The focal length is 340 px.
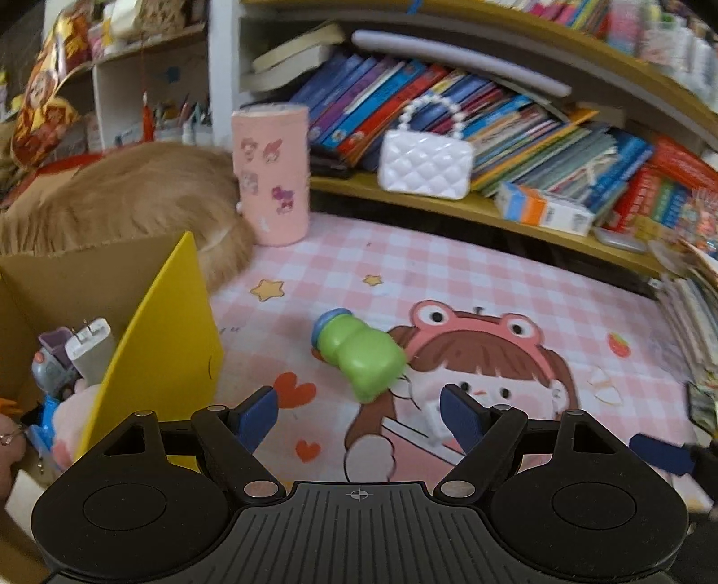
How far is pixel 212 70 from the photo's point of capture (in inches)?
13.78

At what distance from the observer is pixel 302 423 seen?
0.227 meters

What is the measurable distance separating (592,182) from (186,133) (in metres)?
0.707

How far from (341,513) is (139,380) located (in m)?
0.120

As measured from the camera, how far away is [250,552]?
0.042m

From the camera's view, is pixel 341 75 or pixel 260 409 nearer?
pixel 260 409

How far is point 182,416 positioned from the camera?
0.170 metres

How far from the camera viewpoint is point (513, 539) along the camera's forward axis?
0.043m

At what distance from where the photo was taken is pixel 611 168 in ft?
1.253

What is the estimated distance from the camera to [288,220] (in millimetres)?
375

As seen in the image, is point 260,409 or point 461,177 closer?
point 260,409

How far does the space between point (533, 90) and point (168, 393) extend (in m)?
0.537

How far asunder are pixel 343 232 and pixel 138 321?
0.326 metres

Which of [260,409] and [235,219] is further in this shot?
[235,219]

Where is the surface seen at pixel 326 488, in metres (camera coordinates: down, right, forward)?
(0.036, -0.007, 0.060)

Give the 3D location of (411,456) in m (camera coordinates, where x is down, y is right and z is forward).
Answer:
(0.101, 0.035, 0.214)

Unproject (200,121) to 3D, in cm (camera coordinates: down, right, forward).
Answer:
(-40.6, -34.6, 58.2)

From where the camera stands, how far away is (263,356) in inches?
10.57

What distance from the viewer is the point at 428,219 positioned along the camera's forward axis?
484 millimetres

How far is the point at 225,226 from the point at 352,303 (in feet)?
0.581

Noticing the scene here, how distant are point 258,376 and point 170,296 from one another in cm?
11.2

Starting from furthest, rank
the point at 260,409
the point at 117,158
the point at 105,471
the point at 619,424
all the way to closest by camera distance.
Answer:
the point at 117,158 → the point at 619,424 → the point at 260,409 → the point at 105,471

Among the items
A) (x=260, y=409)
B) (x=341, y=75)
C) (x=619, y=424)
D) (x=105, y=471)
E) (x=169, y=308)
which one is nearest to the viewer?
(x=105, y=471)
